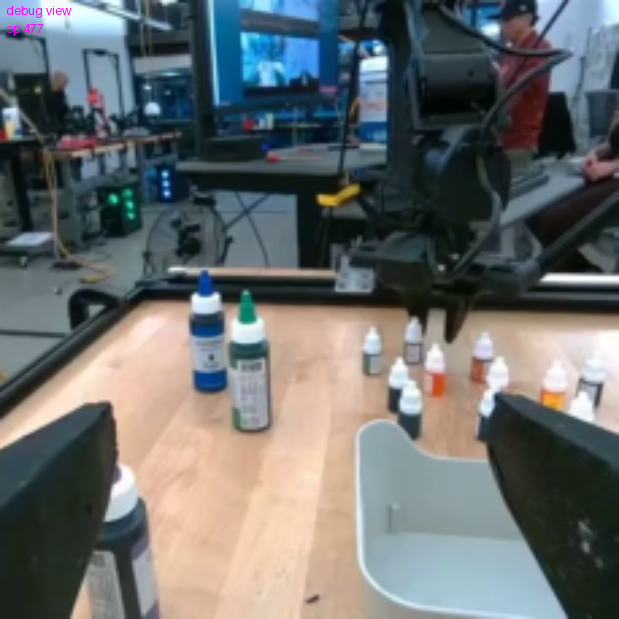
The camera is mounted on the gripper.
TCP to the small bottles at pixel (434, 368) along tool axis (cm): 35.8
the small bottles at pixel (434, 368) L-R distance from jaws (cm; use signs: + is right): 15.7
